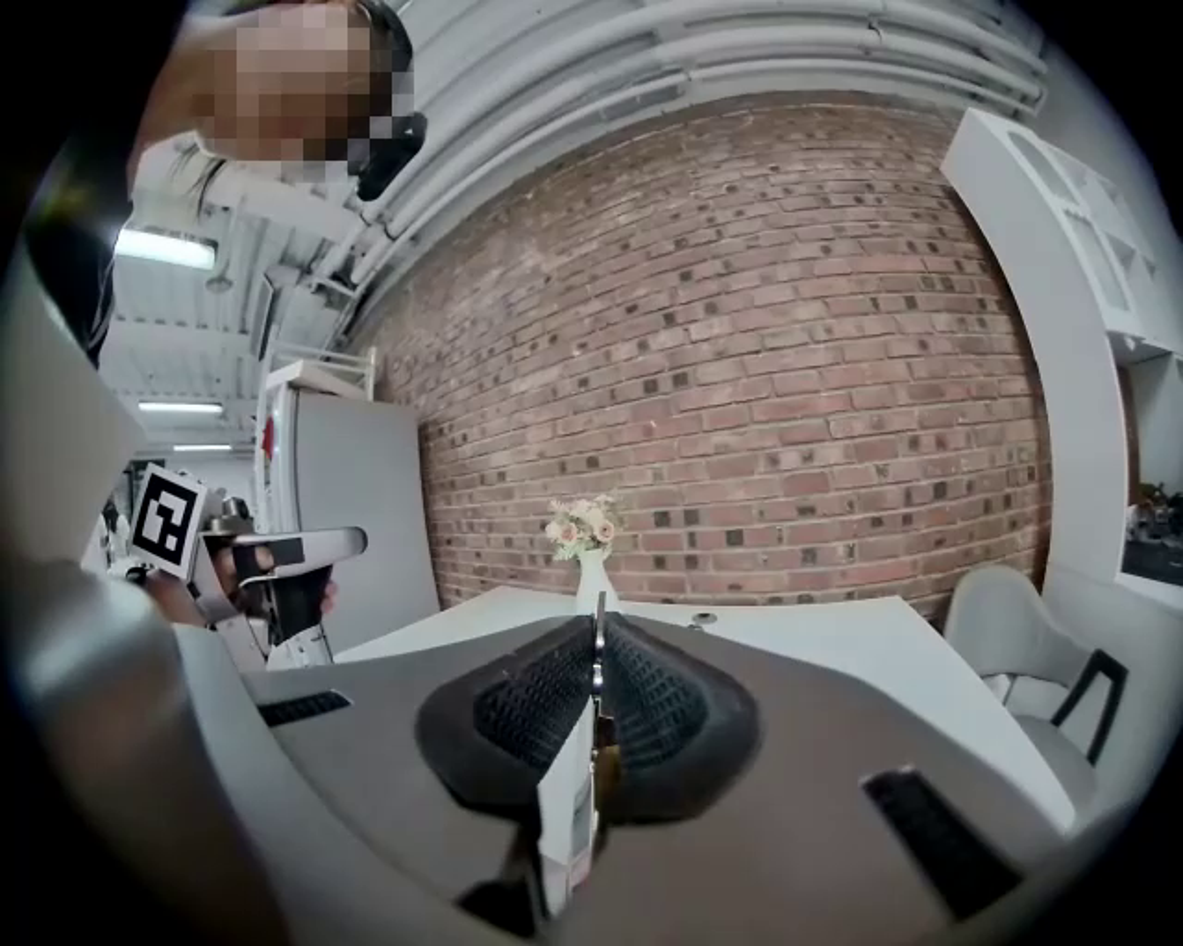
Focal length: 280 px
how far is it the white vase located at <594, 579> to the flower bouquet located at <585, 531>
The white vase located at <594, 579> and the flower bouquet located at <585, 531> are 130 mm apart.
